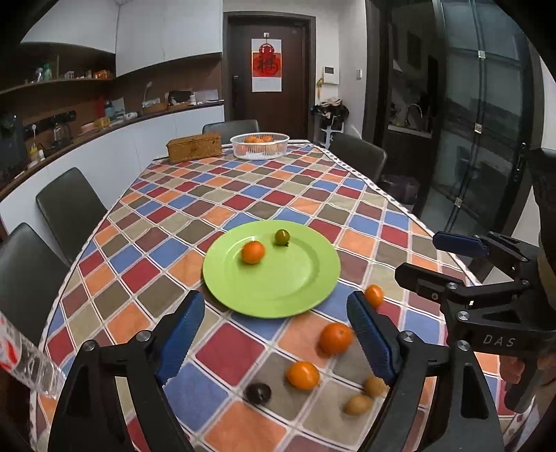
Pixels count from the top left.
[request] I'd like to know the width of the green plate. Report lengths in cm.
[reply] about 21.9 cm
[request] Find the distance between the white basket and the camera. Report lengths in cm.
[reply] about 82.9 cm
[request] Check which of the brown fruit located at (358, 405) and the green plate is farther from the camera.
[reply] the green plate
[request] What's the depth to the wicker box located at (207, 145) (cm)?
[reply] about 87.9 cm
